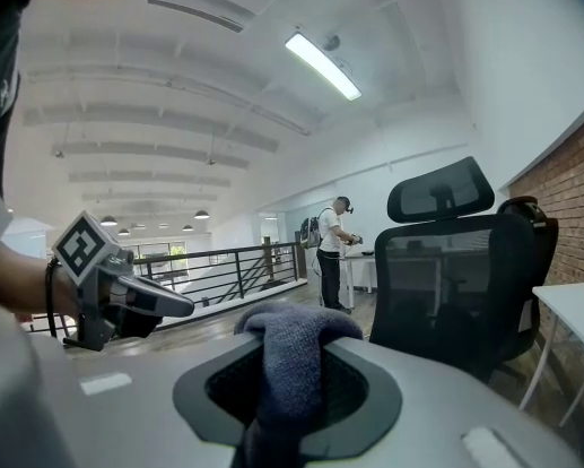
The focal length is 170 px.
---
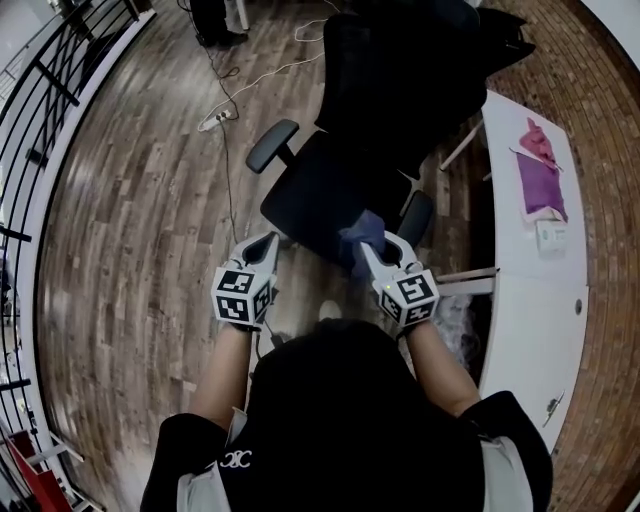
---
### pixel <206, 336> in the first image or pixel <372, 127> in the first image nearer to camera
Pixel <206, 336> in the first image

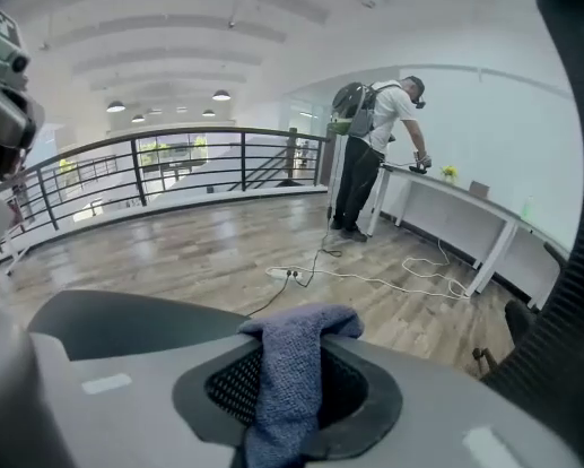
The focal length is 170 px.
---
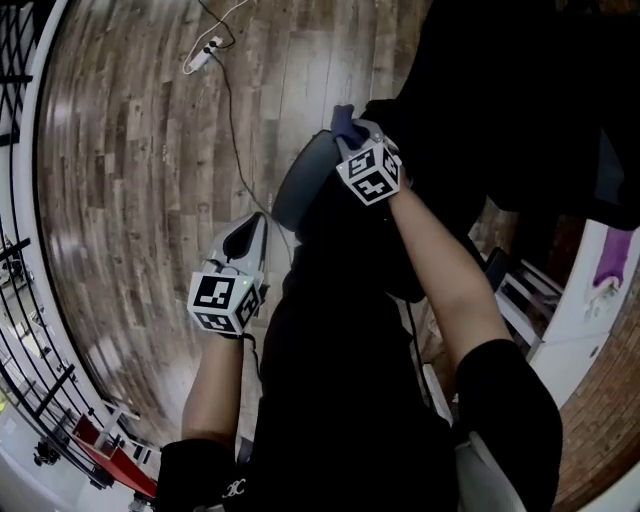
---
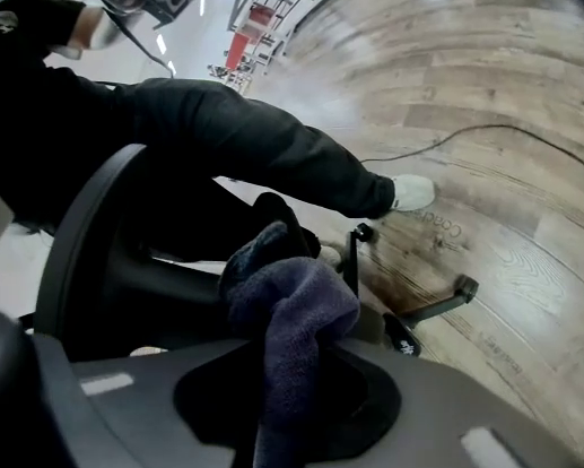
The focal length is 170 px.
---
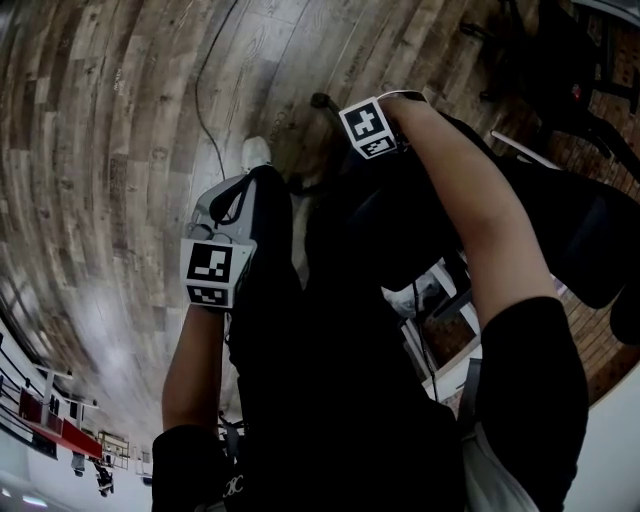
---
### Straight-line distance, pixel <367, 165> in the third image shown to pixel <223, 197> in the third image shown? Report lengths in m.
Around 1.93 m

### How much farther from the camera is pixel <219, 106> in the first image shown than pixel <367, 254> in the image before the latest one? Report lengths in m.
1.99 m

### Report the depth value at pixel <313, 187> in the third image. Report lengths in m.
Around 3.20 m

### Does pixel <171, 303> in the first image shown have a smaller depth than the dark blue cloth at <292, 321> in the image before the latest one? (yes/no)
No

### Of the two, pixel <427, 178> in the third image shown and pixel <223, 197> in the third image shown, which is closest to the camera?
Pixel <427, 178> in the third image shown

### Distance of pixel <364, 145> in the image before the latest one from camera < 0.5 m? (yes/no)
No

